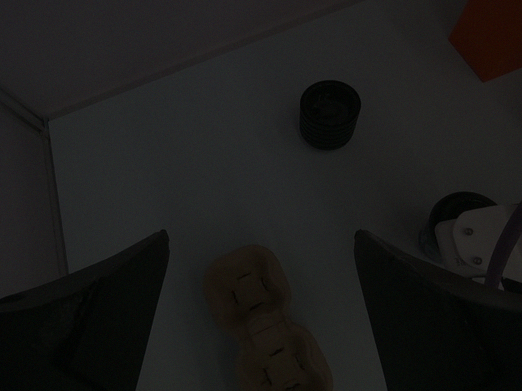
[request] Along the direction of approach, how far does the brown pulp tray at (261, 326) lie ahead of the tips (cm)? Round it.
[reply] 4 cm.
